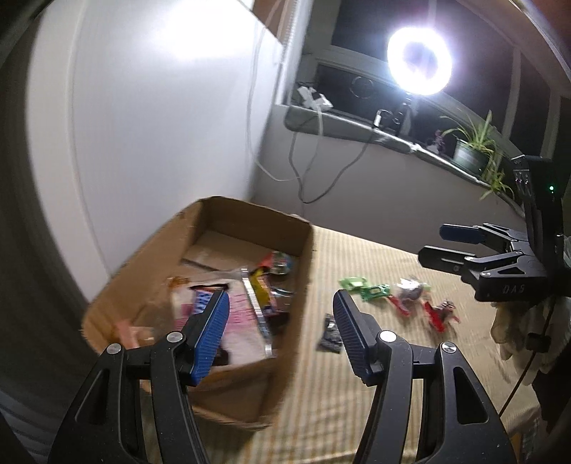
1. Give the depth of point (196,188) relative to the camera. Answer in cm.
32.4
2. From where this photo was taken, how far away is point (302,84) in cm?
66.1
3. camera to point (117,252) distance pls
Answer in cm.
17.5
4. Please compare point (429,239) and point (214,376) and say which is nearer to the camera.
point (214,376)
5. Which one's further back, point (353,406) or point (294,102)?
point (294,102)
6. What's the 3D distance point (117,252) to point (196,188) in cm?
17.8
